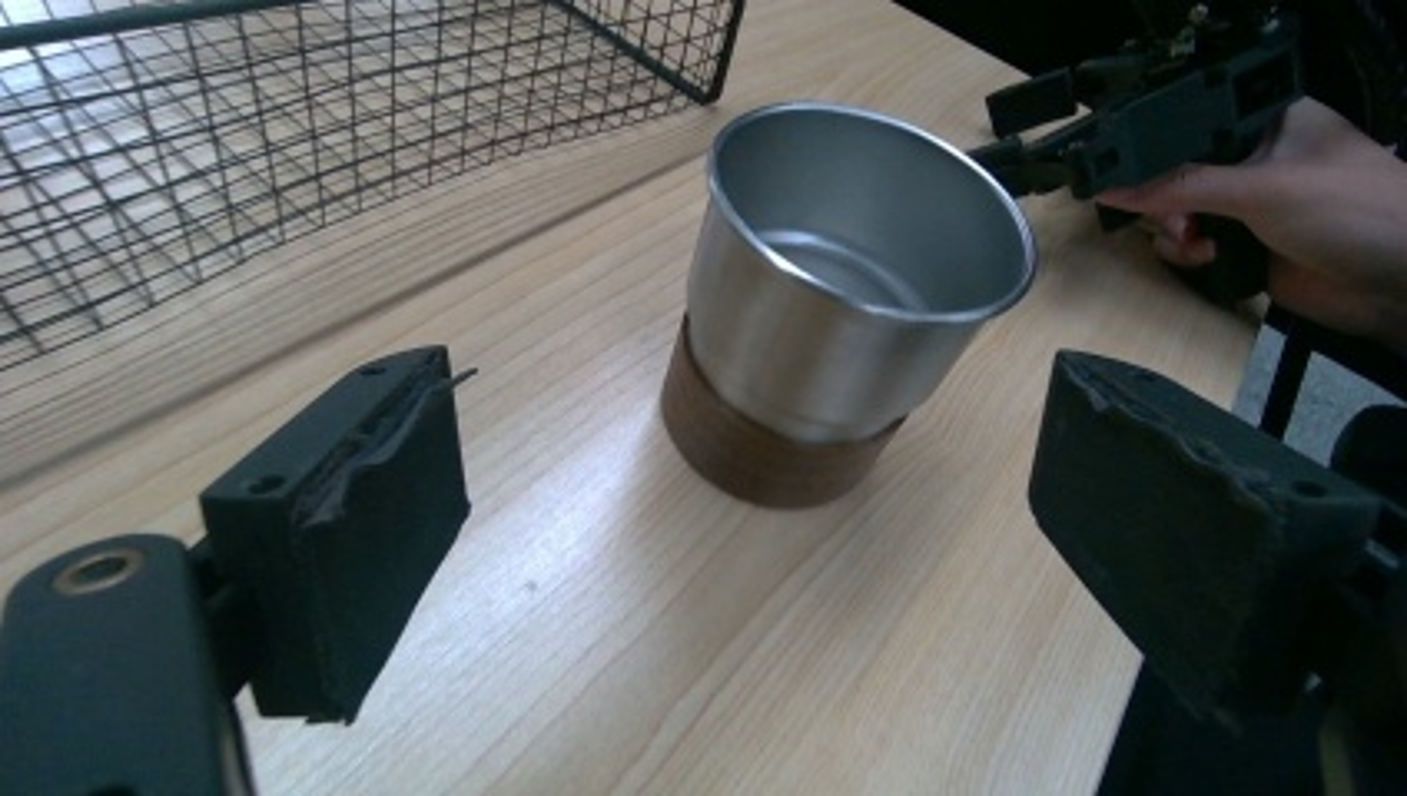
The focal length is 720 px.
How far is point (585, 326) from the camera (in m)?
0.237
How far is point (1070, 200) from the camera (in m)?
0.357
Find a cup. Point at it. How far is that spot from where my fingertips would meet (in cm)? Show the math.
Where the fingertips would meet: pixel (767, 411), depth ≈ 11.2 cm
Cup: pixel (847, 300), depth ≈ 14.4 cm
Ahead = object depth - fingertip depth = 14.4 - 11.2 = 3.2 cm
Right of the fingertips ≈ 1.9 cm
Down from the fingertips ≈ -2.2 cm
Straight-line distance = √(ahead² + right² + down²) = √(3.2² + 1.9² + (-2.2)²) = 4.3 cm
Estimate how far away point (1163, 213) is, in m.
0.283
